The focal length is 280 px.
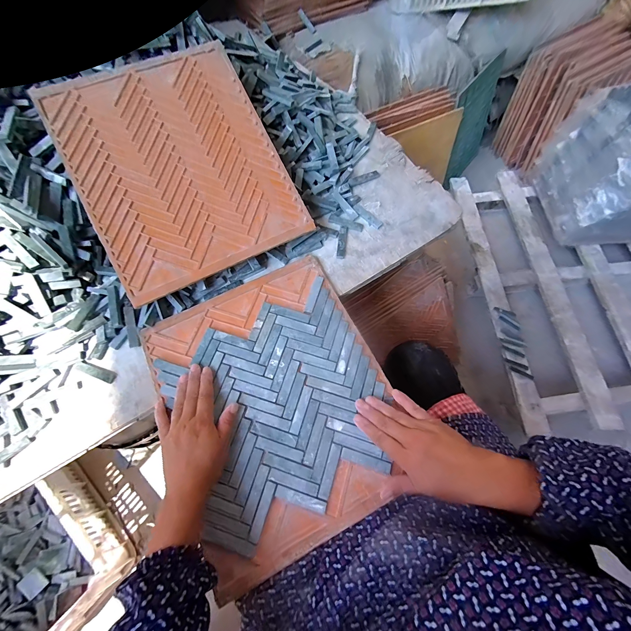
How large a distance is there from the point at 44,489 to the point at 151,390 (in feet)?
1.720

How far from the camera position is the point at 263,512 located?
353 mm

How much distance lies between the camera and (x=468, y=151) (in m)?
1.120

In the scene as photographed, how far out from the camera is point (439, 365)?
50.0 cm

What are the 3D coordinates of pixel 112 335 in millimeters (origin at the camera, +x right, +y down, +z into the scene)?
(-310, 30, 433)

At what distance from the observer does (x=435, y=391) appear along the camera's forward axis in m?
0.464

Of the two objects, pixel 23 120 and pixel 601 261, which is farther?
pixel 601 261

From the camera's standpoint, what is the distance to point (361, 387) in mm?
400

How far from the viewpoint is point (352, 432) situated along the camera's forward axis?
37.9cm

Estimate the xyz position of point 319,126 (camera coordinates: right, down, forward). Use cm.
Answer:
(0.8, -36.1, 54.1)

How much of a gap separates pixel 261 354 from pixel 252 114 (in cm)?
39.0

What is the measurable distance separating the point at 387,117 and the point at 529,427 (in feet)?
3.089

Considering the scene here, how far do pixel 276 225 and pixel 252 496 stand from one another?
0.391 metres

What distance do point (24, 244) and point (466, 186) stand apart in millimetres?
1244

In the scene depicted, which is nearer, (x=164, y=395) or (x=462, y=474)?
(x=462, y=474)

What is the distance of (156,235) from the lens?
0.425 m

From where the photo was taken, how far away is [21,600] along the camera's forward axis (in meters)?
0.612

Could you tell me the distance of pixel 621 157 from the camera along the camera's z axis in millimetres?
739

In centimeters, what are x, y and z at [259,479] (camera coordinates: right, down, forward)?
(-7.3, 21.3, 36.8)

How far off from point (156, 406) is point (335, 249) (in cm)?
36.5

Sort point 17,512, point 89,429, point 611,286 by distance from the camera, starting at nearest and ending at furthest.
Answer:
1. point 89,429
2. point 17,512
3. point 611,286

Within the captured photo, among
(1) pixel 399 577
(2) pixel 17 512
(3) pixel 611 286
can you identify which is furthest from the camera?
(3) pixel 611 286

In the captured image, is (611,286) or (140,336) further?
(611,286)
